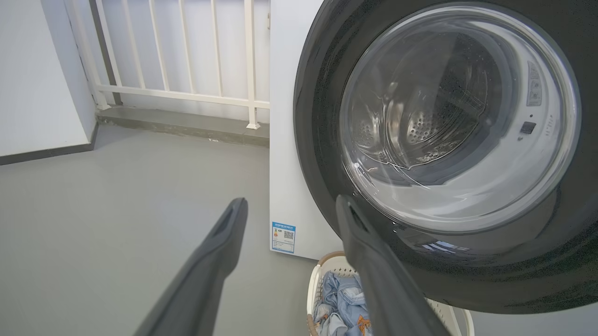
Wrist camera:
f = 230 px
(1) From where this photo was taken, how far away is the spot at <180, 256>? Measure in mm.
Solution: 651 millimetres
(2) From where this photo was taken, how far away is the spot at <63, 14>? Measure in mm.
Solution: 1060 millimetres
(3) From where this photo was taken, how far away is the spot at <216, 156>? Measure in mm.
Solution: 1185 millimetres
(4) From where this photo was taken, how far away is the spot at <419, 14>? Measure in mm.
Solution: 341 millimetres
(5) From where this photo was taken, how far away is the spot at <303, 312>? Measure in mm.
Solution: 532 millimetres
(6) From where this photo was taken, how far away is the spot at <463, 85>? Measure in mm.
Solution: 395 millimetres
